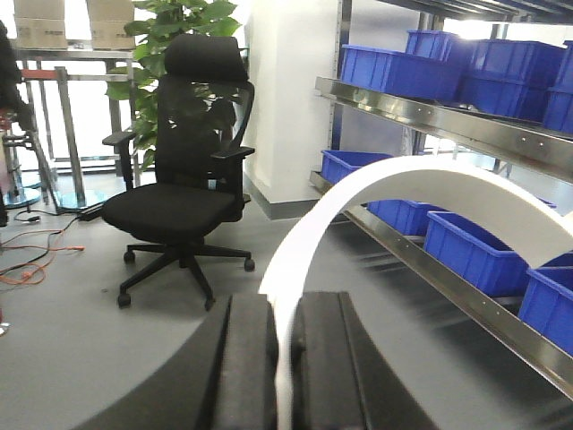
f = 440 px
From the camera's point of view, is pixel <275, 374> more than 0.1 m away? Answer yes or no.
Answer: no
I want to know how far pixel <482, 129> is from the camera.
Answer: 1.42 m
What is the depth value of pixel <447, 271>?
Answer: 1.59 m
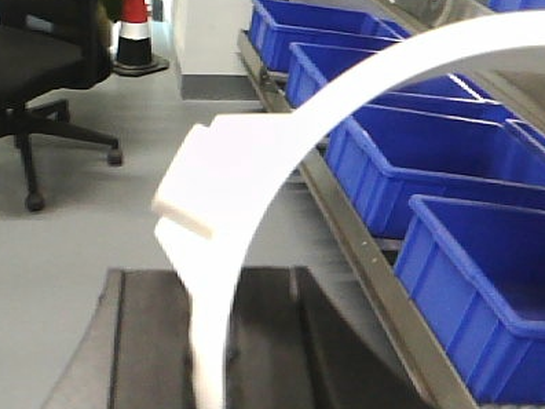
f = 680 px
From the camera's point of view, is pixel <83, 317> more than 2.6 m away? Answer yes or no.
Answer: no
I want to know how far pixel <97, 32> is from the camera.
Answer: 2.03 m
What is the depth value of pixel <231, 4>?
Answer: 2.60 m
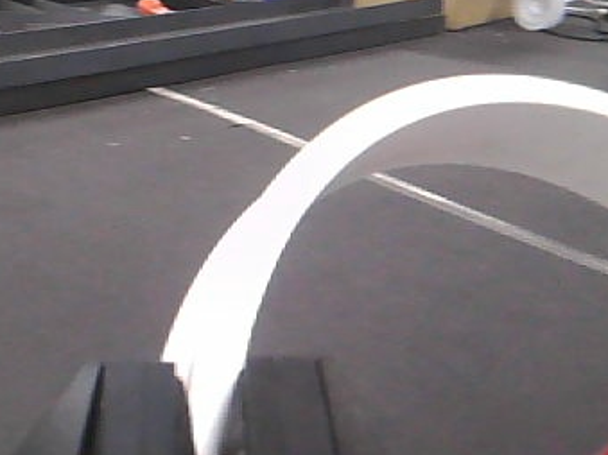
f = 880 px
From the camera's point of view, is pixel <590, 6> more than 1 m away? Answer yes or no.
Answer: yes
I want to know how far pixel <318, 178> is from the camera.
Answer: 0.18 m
What is the depth value of pixel <321, 341>?
Answer: 0.75 m
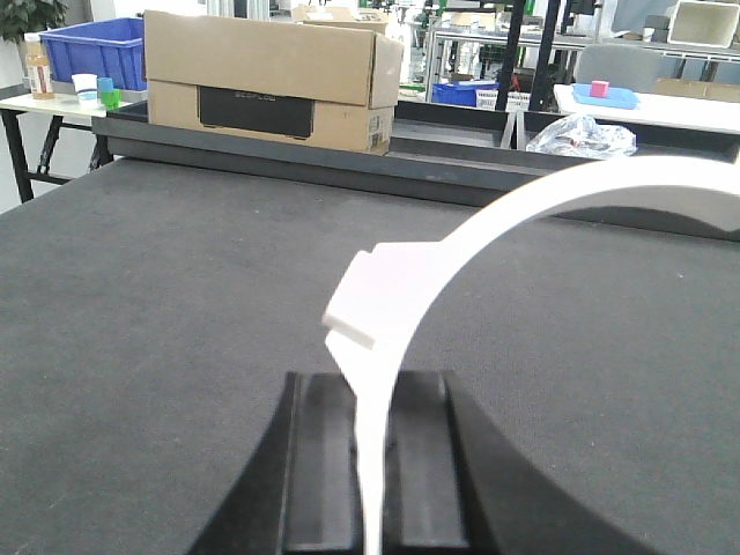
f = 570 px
From the camera's point of view, is pixel <701, 362> more than 1 m away? Answer yes or no.
Answer: no
I want to know how far pixel <497, 301> is from the camera.
Answer: 0.77 m
What is the depth value of pixel <433, 266>?
Answer: 0.12 m
